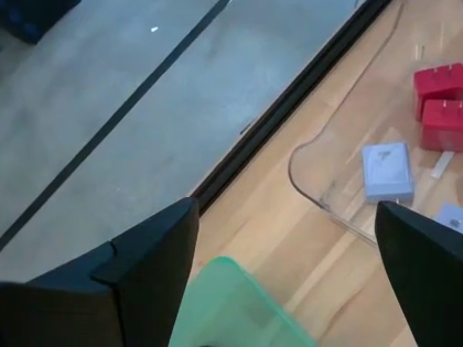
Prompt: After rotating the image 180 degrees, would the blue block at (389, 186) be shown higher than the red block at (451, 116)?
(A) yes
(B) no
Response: (A)

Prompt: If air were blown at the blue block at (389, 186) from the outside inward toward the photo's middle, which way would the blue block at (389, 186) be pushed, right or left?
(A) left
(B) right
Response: (A)

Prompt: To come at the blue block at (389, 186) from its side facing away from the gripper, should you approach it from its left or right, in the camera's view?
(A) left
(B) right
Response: (B)

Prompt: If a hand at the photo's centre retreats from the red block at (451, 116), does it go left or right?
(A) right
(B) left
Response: (B)

